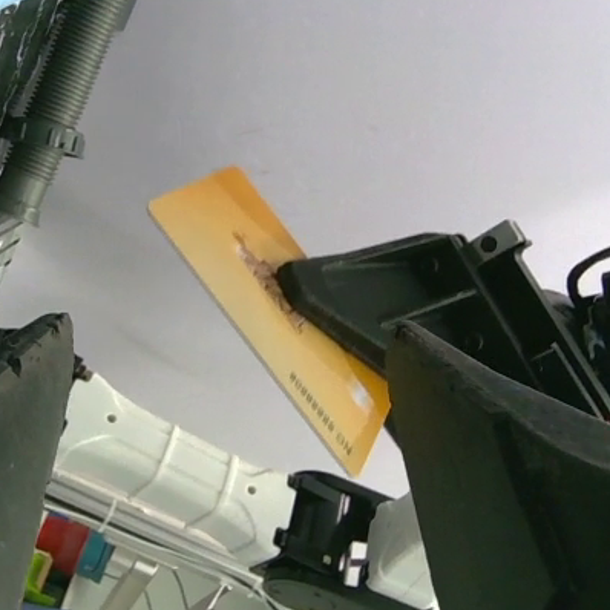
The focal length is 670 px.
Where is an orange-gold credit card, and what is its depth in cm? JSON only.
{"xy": [223, 227], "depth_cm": 18.1}
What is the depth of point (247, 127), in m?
0.73
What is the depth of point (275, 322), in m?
0.18
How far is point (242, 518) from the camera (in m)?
0.49
